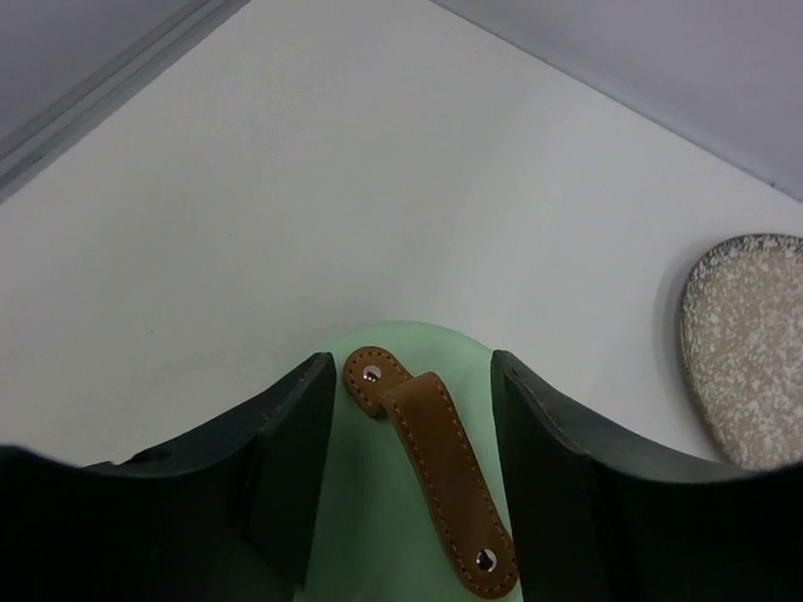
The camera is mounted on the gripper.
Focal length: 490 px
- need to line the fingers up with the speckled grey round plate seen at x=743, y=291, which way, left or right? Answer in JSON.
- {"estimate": "right"}
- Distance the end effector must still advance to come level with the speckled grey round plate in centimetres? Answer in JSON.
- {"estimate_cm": 20.1}
